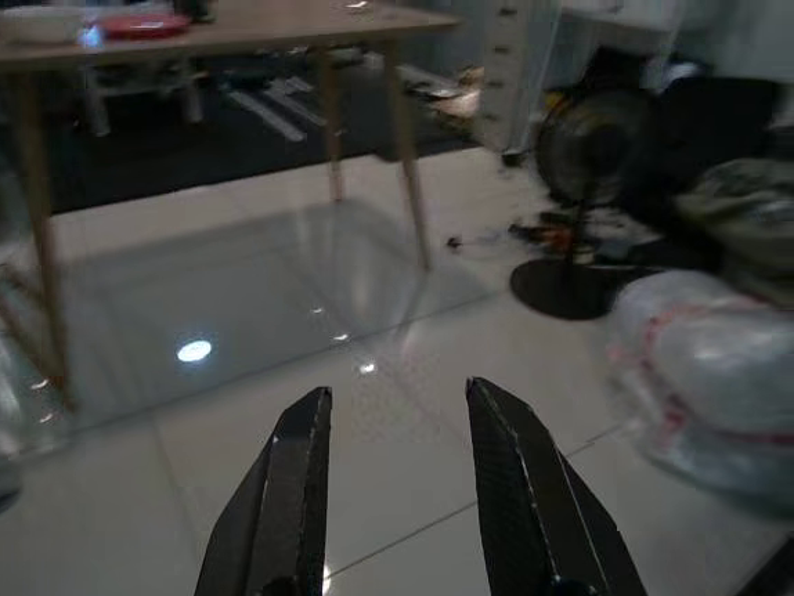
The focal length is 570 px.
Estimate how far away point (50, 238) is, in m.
1.245
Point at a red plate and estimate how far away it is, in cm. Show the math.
Position in the image: (147, 26)
Edge pixels: (100, 26), (187, 26)
Apparent size = 187 - 100 = 87 px
True size ~ 18.2 cm
Distance from the camera = focal length * true size / apparent size = 570 * 18.2 / 87 = 119.2 cm
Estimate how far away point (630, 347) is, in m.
1.342
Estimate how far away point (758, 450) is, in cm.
108.7
